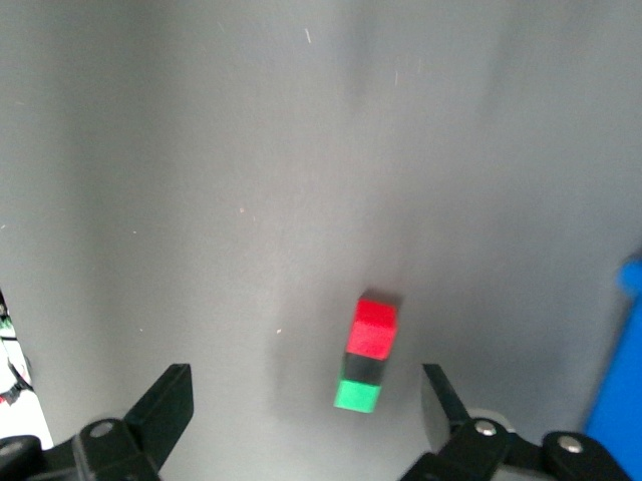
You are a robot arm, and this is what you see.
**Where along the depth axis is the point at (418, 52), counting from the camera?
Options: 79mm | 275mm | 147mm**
275mm

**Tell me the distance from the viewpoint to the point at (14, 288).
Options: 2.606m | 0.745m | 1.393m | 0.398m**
0.398m

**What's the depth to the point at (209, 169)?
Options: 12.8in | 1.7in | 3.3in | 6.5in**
12.8in

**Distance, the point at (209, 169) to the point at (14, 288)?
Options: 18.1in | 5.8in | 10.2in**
10.2in

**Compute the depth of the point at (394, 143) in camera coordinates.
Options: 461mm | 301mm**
301mm

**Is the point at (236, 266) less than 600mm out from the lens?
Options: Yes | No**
Yes

